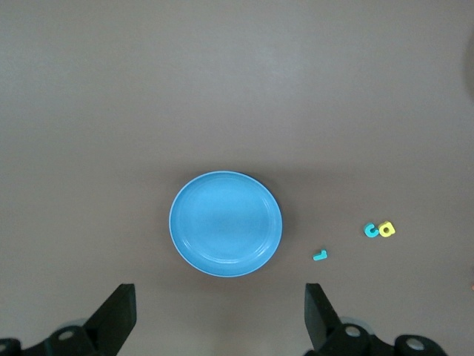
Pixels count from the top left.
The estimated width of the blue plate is 7.8 in.
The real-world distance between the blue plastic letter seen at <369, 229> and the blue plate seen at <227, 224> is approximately 10.0 in.
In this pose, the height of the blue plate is 0.8 in.
